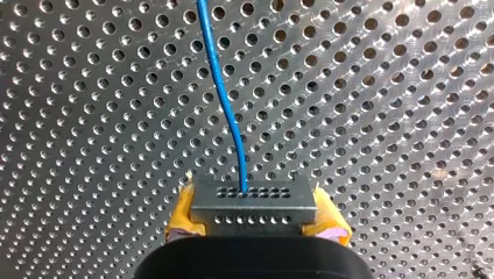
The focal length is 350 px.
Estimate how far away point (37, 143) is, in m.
0.31
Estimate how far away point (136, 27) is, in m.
0.25
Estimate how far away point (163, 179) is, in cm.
32.4
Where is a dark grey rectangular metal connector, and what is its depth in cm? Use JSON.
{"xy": [269, 210], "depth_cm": 11.9}
